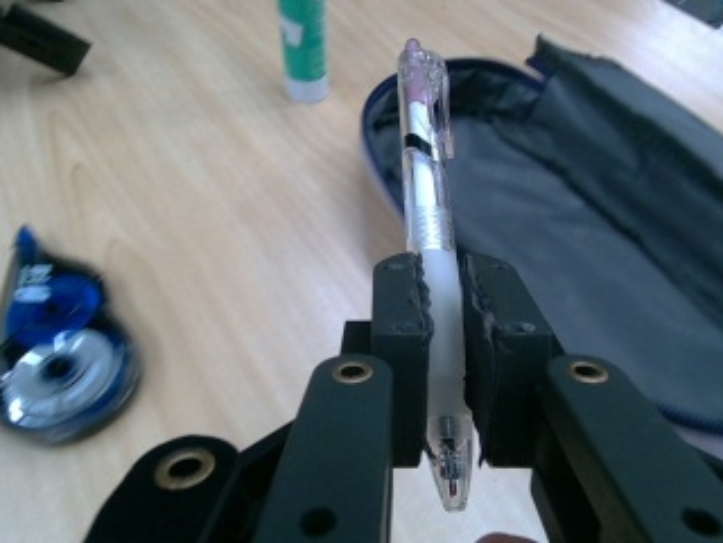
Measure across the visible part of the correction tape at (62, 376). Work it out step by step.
Physical span ~ 6.8 cm
Edges: (45, 441), (86, 267)
Apparent span = sqrt((86 - 45)**2 + (441 - 267)**2) = 179 px
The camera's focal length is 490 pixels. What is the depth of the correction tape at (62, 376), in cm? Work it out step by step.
Distance from the camera = focal length * physical span / apparent span = 490 * 6.8 / 179 = 18.6 cm
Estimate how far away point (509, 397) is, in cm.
7.8
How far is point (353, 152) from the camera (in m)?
0.272
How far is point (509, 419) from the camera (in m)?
0.079
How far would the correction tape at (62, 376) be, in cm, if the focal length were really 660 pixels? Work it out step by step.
Distance from the camera = focal length * physical span / apparent span = 660 * 6.8 / 179 = 25.1 cm
